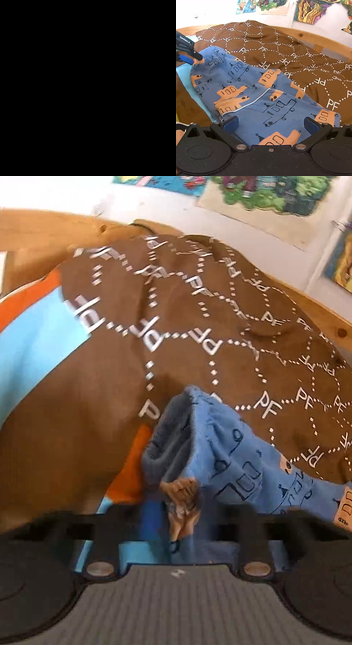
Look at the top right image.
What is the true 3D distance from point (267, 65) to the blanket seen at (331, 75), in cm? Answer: 21.5 cm
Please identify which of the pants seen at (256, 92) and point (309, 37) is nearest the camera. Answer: the pants seen at (256, 92)
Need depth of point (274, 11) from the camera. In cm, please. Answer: 53.3 cm
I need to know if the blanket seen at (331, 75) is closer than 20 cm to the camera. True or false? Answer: false
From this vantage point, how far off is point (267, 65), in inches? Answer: 13.5 in
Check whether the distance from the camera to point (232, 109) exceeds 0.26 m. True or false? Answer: false
